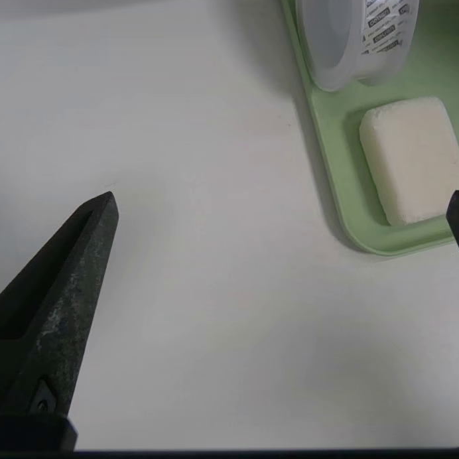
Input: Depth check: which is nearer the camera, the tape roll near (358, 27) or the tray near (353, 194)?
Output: The tape roll is the nearer one.
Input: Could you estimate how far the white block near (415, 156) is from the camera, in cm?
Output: Depth: 29.4 cm.
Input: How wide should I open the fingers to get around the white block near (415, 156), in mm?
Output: Looks like 64 mm.
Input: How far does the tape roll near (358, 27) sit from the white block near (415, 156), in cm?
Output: Around 10.1 cm.
